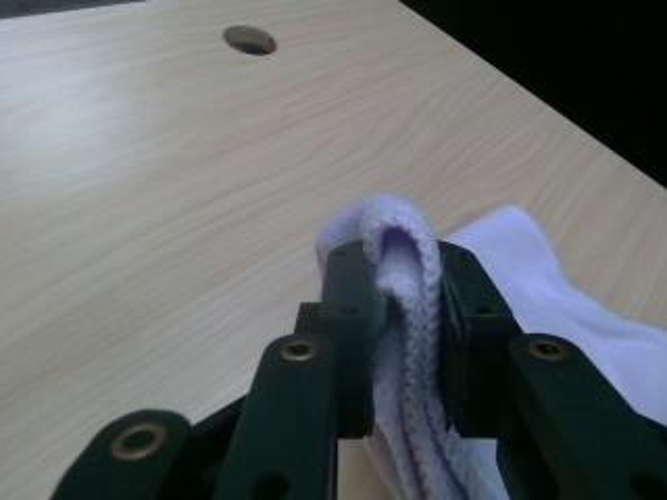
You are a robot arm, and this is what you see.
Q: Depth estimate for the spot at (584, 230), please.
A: 383 mm
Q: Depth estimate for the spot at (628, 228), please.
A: 403 mm
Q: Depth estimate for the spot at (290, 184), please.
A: 325 mm
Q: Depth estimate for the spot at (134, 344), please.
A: 230 mm
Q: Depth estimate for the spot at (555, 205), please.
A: 394 mm
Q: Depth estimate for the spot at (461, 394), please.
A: 79 mm
